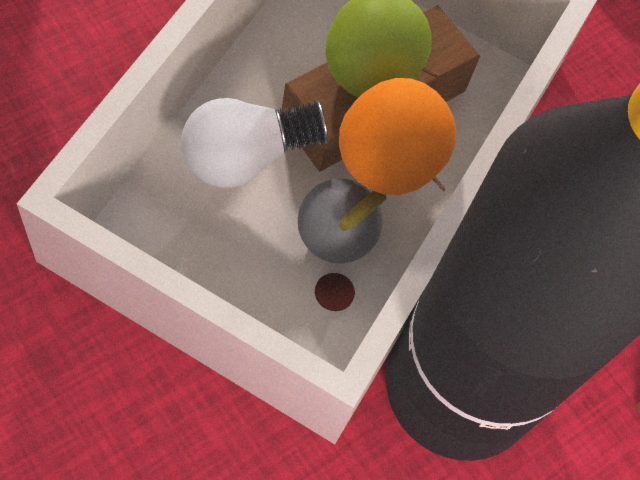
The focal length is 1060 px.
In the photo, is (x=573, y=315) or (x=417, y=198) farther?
(x=417, y=198)

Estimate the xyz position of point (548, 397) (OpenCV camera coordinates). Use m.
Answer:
(0.103, 0.071, 0.476)

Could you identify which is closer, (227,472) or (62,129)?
(227,472)

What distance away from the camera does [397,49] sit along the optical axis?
0.575 meters

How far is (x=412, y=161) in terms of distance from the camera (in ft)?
1.796

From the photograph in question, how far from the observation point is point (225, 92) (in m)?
0.666

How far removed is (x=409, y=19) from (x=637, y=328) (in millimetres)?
247

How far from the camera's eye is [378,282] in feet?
2.046

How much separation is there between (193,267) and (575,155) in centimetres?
30.5

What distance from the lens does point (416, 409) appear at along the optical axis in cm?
55.6

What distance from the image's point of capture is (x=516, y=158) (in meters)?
0.386

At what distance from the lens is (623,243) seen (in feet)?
1.176

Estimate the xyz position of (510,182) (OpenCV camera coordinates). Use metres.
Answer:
(0.069, -0.021, 0.384)

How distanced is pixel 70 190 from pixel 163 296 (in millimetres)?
81

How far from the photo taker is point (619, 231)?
35.6 cm

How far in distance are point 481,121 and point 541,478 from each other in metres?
0.227

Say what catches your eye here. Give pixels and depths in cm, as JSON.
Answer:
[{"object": "coin", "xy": [334, 292], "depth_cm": 61.6}, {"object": "ball", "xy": [328, 216], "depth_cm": 58.7}]

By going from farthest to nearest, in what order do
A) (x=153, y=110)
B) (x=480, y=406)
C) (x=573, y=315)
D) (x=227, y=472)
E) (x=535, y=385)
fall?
(x=153, y=110) > (x=227, y=472) > (x=480, y=406) > (x=535, y=385) > (x=573, y=315)
